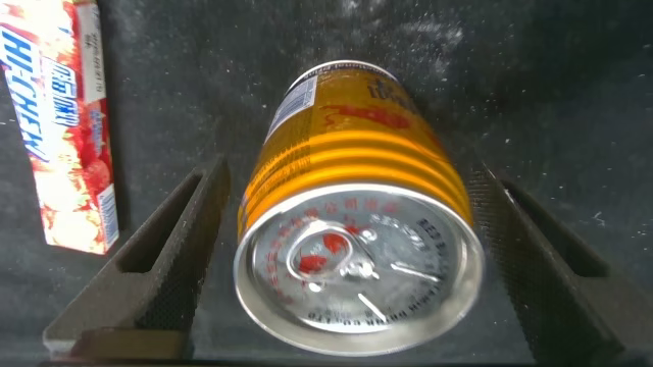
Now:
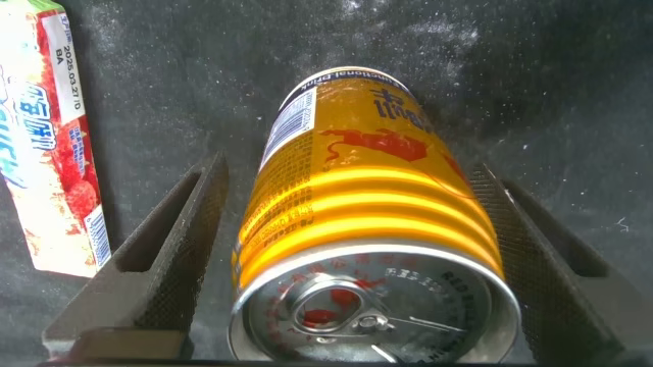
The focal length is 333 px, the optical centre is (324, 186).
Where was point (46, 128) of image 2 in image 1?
[71, 107]
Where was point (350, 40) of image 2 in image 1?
[349, 36]
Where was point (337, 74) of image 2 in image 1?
[336, 66]
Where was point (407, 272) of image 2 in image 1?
[389, 219]
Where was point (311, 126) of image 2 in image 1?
[311, 104]
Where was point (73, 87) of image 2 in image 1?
[97, 70]
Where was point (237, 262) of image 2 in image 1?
[243, 213]
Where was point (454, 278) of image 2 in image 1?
[429, 226]
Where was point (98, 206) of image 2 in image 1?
[110, 185]
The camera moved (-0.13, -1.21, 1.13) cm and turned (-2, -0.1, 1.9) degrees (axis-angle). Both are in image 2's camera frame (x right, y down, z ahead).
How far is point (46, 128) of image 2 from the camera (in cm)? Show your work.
Match in image 1: (71, 107)
Lens distortion: small
Without the rotation = (71, 107) rotated by (2, 0.1, -1.9) degrees = (67, 103)
Parallax in y = 103 - 128 = -25 px
Pixels from centre = 103 - 186 = -83 px
Depth = (focal length * move down - pixels from centre * move ahead) / parallax = (333 * (-1.21) - (-83) * 1.13) / (-25) = (-402.93 - (-93.79)) / (-25) = -309.14 / (-25) = 12.4 cm
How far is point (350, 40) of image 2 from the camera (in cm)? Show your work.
Match in image 1: (349, 36)
Lens distortion: small
Without the rotation = (349, 36) rotated by (2, 0.1, -1.9) degrees = (345, 21)
Parallax in y = 21 - 40 = -19 px
Pixels from centre = 21 - 186 = -165 px
Depth = (focal length * move down - pixels from centre * move ahead) / parallax = (333 * (-1.21) - (-165) * 1.13) / (-19) = (-402.93 - (-186.45)) / (-19) = -216.48 / (-19) = 11.4 cm
